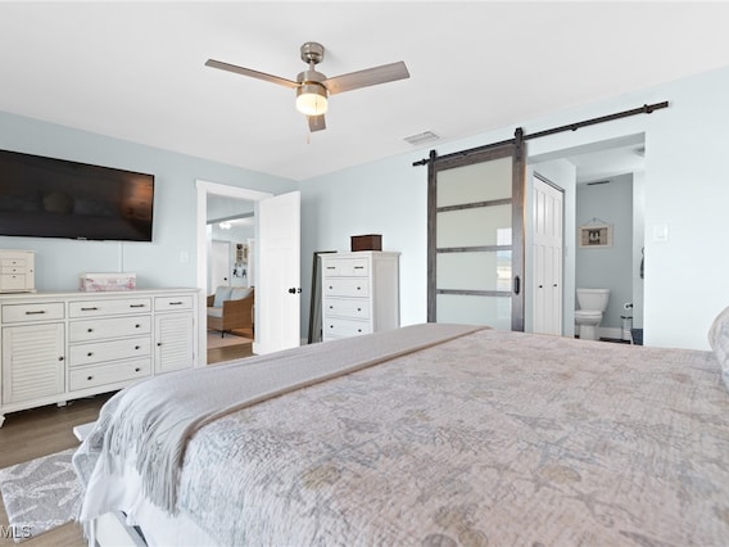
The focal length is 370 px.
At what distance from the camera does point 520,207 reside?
3266 millimetres

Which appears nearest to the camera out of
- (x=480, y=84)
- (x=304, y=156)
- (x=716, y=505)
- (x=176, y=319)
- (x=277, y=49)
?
(x=716, y=505)

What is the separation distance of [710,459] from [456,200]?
315cm

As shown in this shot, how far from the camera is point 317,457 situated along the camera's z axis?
0.70 metres

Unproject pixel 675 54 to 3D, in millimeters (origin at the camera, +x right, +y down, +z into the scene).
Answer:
(1887, -1330, 2291)

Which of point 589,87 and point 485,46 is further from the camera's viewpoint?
point 589,87

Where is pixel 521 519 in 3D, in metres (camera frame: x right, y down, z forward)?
(0.22, 0.35, 0.53)

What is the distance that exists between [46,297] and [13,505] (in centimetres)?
157

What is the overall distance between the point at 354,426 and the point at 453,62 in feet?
7.53

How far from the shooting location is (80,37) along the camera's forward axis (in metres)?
2.00

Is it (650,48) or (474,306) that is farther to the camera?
(474,306)

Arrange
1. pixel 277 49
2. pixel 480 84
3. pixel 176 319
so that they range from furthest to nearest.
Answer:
pixel 176 319 → pixel 480 84 → pixel 277 49

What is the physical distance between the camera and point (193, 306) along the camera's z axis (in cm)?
358

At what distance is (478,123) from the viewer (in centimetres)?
329

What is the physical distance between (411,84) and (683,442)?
2.46m

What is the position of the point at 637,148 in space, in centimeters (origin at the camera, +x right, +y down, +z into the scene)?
(294, -135, 406)

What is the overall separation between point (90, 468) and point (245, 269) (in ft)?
27.2

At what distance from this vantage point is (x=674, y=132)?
8.61ft

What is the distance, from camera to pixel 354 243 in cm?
407

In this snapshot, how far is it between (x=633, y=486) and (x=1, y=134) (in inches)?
170

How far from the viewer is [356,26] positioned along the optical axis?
6.38ft

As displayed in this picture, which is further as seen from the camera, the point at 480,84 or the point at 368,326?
the point at 368,326

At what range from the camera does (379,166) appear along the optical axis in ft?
14.1
